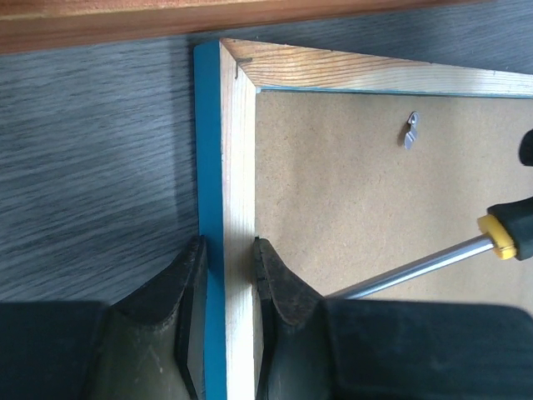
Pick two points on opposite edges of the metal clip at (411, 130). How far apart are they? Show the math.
Physical span ≈ 2.1 cm
Edges: (408, 149), (415, 111)
Span in pixels = sqrt((415 - 408)^2 + (149 - 111)^2) = 39 px
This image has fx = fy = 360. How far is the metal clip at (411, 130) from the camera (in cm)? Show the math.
Depth = focal length * physical span / span in pixels = 360 * 2.1 / 39 = 19.4 cm
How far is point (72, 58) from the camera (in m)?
0.113
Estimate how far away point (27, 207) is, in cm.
11.5
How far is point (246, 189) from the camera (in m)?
0.137
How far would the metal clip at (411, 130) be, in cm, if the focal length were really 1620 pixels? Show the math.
Depth = focal length * physical span / span in pixels = 1620 * 2.1 / 39 = 87.2 cm
